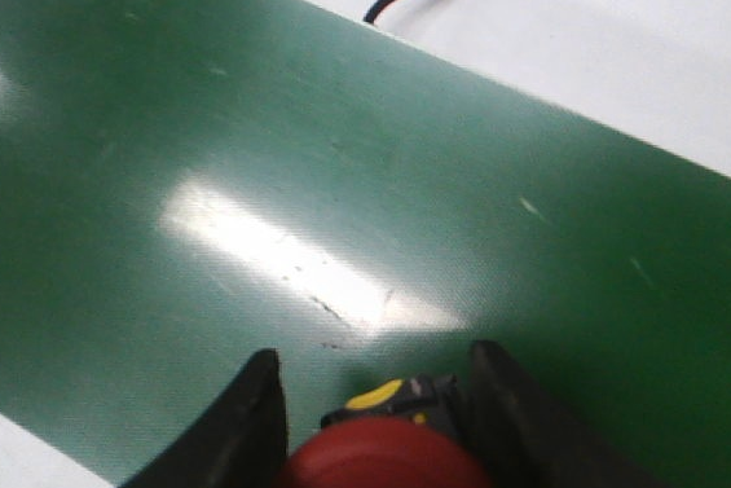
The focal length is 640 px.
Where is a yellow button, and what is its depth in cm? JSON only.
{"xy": [383, 392], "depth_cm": 11.7}
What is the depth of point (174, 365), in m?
0.174
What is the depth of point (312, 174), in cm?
18.0
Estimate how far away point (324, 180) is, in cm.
18.0
